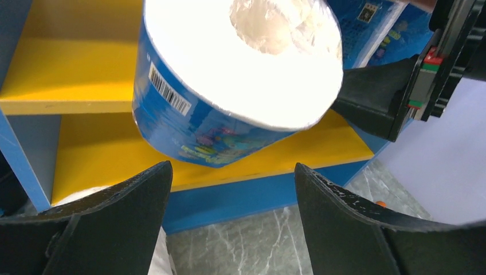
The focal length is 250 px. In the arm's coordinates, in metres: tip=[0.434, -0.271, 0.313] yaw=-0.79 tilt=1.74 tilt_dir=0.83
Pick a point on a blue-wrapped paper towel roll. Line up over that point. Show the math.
Blue-wrapped paper towel roll: pixel (238, 77)
Going straight down, the gripper lands at: (232, 168)
Error right in the picture ~ -0.013 m (measured parallel to the ground, though from here the point appears right of the landing spot)
Error up in the picture ~ -0.002 m
Picture right, in the arm's axes = (cos(yaw), sin(yaw)) = (cos(-0.79), sin(-0.79)) = (0.704, -0.710)
Picture up, in the arm's axes = (-sin(yaw), cos(yaw)) = (0.710, 0.704)
Move = error right * picture right + error up * picture up = -0.013 * (0.704, -0.710) + (-0.002) * (0.710, 0.704) = (-0.011, 0.008) m
New position = tip + move = (0.434, -0.271) + (-0.011, 0.008) = (0.423, -0.263) m
Distance to move = sqrt((-0.011)**2 + 0.008**2) = 0.014 m
Already lined up (within 0.02 m)? 0.014 < 0.02, so yes
